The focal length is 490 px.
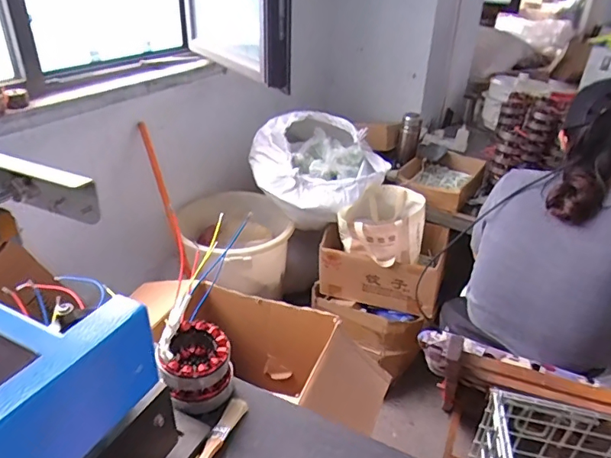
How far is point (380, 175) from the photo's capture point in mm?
1484

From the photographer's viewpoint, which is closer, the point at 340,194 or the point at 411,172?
the point at 340,194

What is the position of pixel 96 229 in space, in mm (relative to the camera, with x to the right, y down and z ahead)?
(-607, 1, 1411)

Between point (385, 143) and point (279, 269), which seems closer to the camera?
point (279, 269)

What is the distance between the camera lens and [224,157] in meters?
1.77

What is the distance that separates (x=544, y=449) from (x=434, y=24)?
5.369ft

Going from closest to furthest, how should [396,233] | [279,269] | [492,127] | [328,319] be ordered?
1. [328,319]
2. [396,233]
3. [279,269]
4. [492,127]

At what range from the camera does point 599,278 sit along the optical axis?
0.90 meters

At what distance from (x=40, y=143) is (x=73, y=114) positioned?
0.388ft

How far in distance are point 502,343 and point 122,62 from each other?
4.339 ft

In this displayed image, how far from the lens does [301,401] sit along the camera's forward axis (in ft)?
3.36

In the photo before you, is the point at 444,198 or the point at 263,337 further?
the point at 444,198

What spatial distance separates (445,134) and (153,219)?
1156 mm

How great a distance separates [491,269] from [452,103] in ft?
4.61

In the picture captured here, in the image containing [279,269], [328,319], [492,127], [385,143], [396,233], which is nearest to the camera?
[328,319]

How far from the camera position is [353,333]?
1.49 metres

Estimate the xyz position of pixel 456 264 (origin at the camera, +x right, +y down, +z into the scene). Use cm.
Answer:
(51.2, 12.0, 164.7)

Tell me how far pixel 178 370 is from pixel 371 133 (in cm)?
145.5

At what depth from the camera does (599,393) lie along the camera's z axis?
2.664ft

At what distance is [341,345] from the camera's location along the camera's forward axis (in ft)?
3.72

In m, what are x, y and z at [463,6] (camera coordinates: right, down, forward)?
(0.672, -0.949, 2.071)

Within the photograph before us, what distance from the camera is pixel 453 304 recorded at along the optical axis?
1162mm

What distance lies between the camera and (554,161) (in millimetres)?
1540
